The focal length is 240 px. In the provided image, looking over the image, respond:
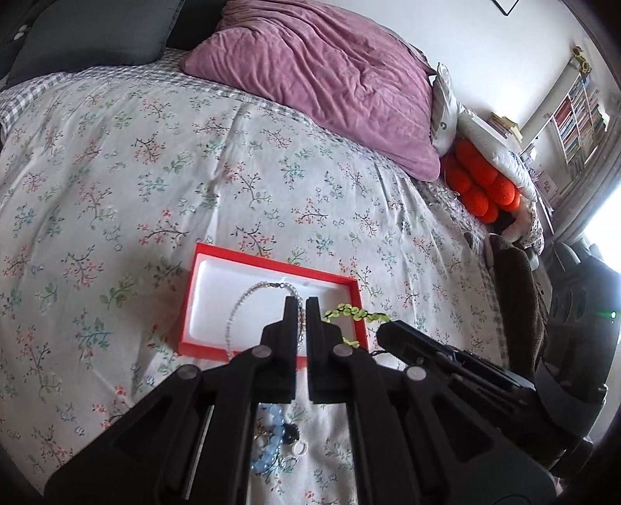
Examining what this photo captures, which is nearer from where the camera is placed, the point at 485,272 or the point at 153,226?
the point at 153,226

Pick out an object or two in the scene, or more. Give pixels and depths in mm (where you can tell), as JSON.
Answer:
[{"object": "purple pillow", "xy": [330, 81], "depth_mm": 500}, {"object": "floral bedspread", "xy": [193, 175], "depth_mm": 301}, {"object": "red box", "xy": [271, 267], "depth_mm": 236}, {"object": "thin clear-bead chain", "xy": [248, 299]}, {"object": "green beads", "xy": [357, 314]}]

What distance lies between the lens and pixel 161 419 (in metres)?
0.05

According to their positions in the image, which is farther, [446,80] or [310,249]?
[446,80]

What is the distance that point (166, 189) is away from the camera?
269 mm

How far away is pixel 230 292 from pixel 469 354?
209 mm

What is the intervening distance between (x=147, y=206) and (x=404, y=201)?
494 millimetres

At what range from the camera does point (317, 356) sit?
0.251 ft

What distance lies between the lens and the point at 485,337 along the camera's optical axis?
0.37 meters

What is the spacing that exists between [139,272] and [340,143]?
477 millimetres

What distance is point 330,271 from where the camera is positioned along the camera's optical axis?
32.7 centimetres

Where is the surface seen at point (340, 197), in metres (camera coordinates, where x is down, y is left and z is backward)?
(-0.080, -0.070, -0.403)

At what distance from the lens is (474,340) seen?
372mm

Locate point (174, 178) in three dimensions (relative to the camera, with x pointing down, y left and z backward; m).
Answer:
(-0.090, 0.173, -0.286)

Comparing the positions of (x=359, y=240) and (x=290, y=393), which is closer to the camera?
(x=290, y=393)

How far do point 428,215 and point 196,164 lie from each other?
20.81 inches

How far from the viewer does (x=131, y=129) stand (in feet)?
0.88

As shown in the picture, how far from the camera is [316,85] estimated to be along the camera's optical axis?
49.5cm
